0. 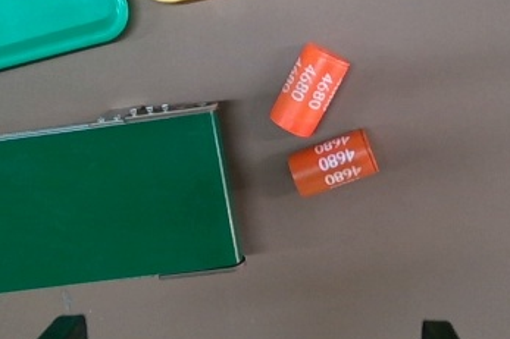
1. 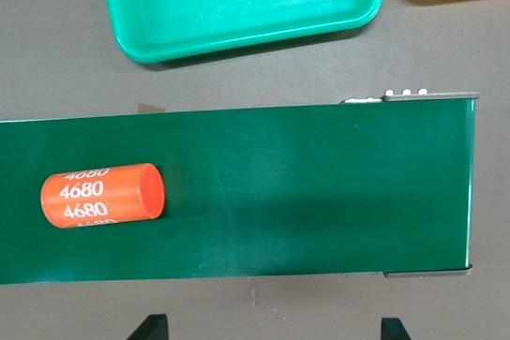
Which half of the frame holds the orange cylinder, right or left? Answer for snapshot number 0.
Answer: Right.
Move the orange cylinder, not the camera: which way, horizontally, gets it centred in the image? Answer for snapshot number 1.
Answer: Right.
